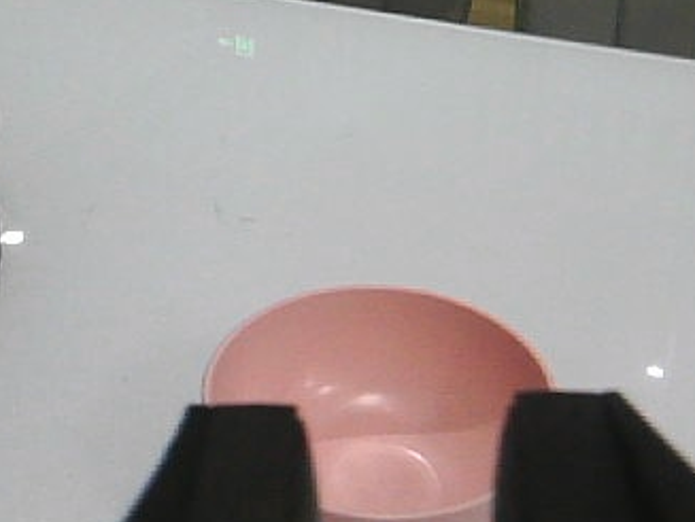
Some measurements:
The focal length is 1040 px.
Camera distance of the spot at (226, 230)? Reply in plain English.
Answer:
0.611 m from the camera.
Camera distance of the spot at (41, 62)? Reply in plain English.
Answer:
0.814 m from the camera.
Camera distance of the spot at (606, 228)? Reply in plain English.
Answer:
0.633 m from the camera.
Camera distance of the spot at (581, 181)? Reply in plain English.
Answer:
0.683 m from the camera.
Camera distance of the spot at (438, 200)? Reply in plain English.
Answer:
0.652 m from the camera.
